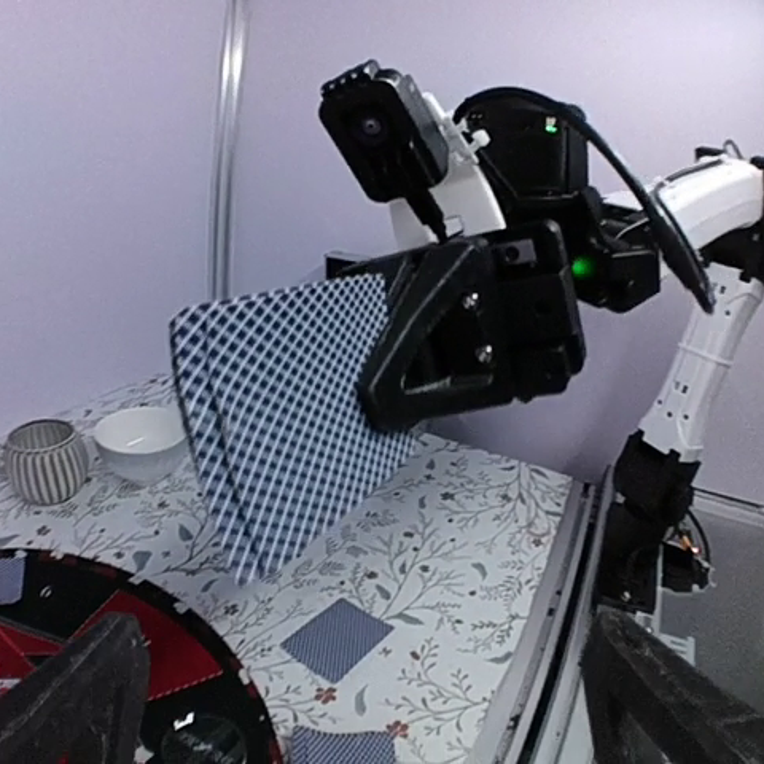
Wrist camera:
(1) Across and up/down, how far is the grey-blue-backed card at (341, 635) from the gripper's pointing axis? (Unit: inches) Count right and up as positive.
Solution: (-0.8, -12.0)
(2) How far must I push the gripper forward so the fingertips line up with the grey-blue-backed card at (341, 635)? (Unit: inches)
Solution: 9.2
